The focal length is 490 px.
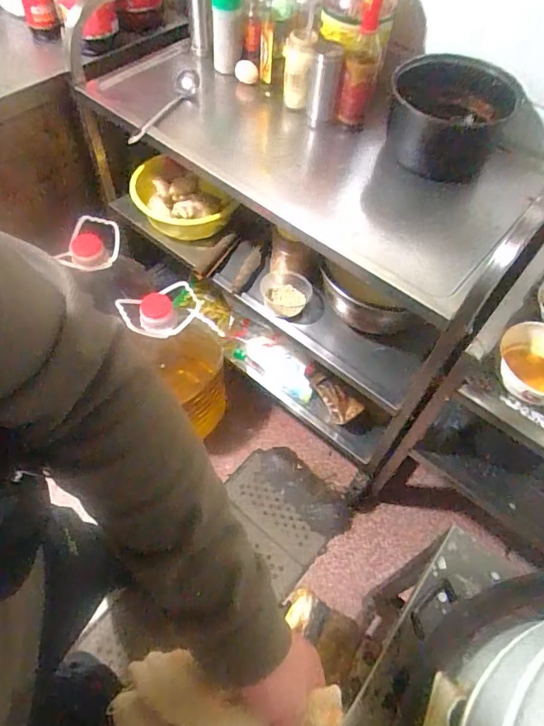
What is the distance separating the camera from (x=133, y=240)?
1.335m

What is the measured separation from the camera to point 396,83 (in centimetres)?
94.5

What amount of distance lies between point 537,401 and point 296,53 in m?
0.823

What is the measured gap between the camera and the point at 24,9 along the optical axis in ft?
3.300

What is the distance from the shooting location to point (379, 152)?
3.197 feet

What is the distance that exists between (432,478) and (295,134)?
3.126 ft

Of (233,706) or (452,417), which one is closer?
(233,706)

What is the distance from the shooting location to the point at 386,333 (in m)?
1.035

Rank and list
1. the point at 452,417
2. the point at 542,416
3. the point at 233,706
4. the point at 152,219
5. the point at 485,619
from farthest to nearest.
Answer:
the point at 152,219
the point at 452,417
the point at 542,416
the point at 485,619
the point at 233,706

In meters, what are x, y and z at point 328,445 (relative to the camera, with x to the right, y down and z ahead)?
(0.165, 0.239, 1.419)

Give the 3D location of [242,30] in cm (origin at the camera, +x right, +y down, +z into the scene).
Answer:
(-6.7, -76.2, 111.4)

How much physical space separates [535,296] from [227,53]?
89.1 cm

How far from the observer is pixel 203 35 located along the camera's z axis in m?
1.134

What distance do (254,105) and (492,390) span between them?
2.599ft

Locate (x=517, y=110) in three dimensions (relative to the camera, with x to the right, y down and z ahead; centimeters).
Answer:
(44.9, -46.2, 89.0)

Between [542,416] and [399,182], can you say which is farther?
[399,182]

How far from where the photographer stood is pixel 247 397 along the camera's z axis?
1476 mm

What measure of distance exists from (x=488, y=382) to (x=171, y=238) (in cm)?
78.8

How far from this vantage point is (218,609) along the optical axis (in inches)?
13.77

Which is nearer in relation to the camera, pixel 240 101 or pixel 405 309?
pixel 405 309

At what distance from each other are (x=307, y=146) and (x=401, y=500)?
971 millimetres

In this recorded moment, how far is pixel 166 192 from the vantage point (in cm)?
123.1

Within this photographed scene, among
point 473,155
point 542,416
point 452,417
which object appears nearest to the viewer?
point 542,416
